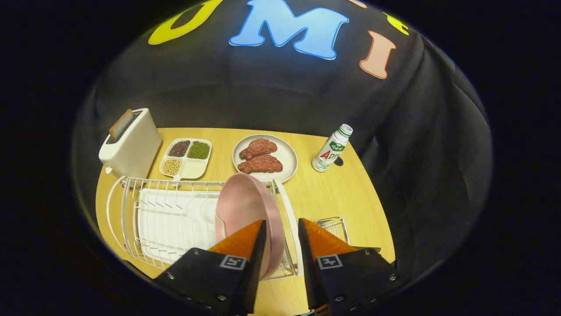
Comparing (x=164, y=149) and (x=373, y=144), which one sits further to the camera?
(x=373, y=144)

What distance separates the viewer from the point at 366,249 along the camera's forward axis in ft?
0.212

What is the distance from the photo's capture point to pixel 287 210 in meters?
0.232

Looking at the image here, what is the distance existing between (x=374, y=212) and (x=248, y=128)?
0.612 m

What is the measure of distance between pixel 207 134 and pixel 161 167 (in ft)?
0.738

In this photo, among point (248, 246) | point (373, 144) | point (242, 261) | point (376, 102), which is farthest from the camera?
point (373, 144)

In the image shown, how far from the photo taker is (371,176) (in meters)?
0.788

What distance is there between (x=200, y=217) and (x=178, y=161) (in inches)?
8.08

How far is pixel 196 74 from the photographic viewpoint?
12.40 inches

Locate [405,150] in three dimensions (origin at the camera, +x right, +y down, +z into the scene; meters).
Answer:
(0.653, -0.080, 0.564)

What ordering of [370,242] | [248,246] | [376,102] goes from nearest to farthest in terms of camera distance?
[248,246], [370,242], [376,102]

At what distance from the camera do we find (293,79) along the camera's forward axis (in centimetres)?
40.9

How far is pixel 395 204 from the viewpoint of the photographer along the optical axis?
1.956 feet

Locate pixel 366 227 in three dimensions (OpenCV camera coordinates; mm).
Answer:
(267, 237, 367)

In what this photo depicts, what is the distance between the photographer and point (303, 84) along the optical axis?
433mm

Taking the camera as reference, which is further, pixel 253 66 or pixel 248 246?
pixel 253 66

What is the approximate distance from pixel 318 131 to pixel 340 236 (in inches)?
19.92

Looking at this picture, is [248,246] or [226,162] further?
[226,162]

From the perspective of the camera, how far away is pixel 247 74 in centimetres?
37.0

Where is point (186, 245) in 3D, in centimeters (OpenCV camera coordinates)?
(-22.7, 21.5, 21.8)

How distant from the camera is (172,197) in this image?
281mm

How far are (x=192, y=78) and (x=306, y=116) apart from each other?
1.557 ft

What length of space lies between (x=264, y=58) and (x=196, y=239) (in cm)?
60.2
